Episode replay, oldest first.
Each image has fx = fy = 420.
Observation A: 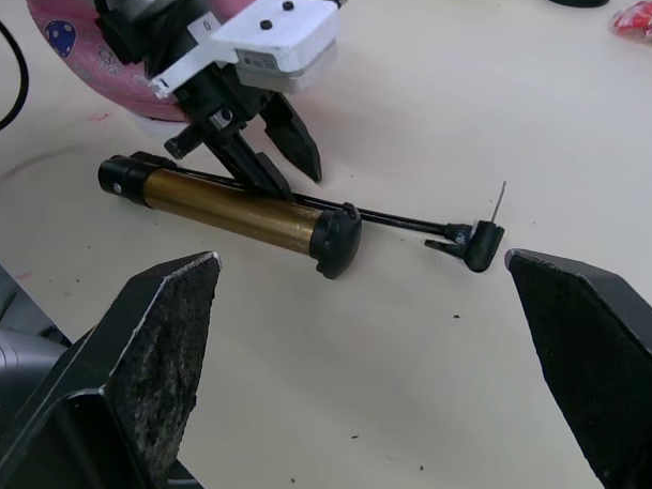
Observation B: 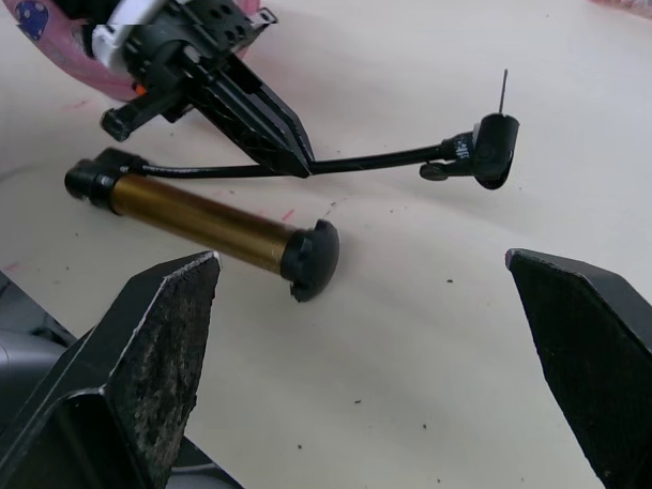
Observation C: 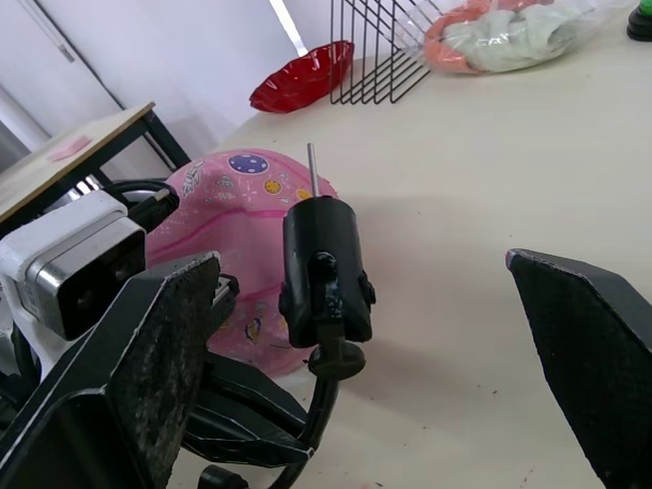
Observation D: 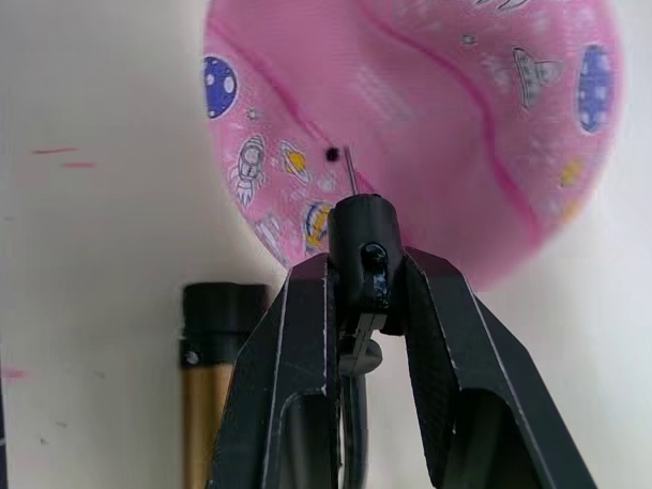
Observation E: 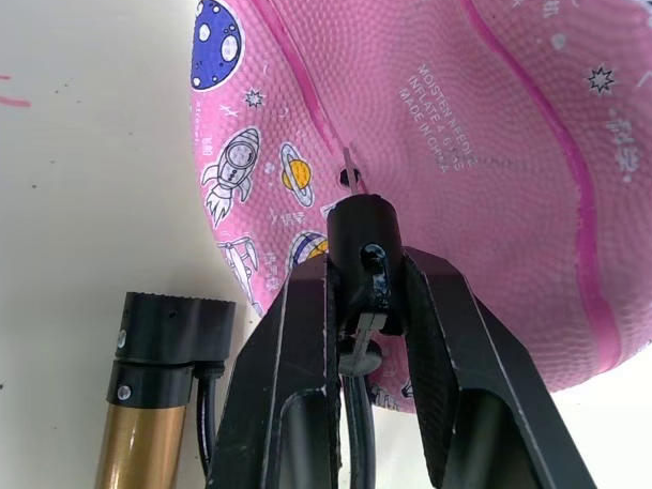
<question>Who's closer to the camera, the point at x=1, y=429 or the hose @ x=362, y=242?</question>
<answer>the hose @ x=362, y=242</answer>
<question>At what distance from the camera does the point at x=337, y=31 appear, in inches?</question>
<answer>about 4.8 in</answer>
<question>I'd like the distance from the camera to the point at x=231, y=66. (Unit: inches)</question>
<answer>about 4.8 in</answer>
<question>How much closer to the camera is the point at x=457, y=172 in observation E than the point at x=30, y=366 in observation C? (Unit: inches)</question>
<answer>3.2 in</answer>
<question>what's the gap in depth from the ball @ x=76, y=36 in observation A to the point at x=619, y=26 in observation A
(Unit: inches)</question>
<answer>about 7.0 in</answer>
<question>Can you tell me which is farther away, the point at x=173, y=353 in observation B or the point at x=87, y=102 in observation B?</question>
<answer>the point at x=87, y=102 in observation B</answer>
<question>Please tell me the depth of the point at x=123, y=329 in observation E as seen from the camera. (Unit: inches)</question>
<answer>about 6.4 in</answer>
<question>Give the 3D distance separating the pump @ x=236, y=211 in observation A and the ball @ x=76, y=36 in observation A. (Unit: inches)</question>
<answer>about 6.4 in</answer>
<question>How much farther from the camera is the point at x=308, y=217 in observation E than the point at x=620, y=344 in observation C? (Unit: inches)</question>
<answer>2.4 in</answer>
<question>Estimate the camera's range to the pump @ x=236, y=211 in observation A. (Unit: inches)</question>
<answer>about 10.4 in</answer>
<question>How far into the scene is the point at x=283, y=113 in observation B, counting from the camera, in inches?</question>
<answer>about 8.5 in</answer>
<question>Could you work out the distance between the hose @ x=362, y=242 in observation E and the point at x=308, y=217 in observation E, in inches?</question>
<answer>about 1.5 in</answer>
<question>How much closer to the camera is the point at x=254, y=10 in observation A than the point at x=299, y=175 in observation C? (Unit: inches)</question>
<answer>3.5 in</answer>
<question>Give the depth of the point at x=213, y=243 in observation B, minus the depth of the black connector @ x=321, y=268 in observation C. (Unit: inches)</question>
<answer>4.4 in</answer>
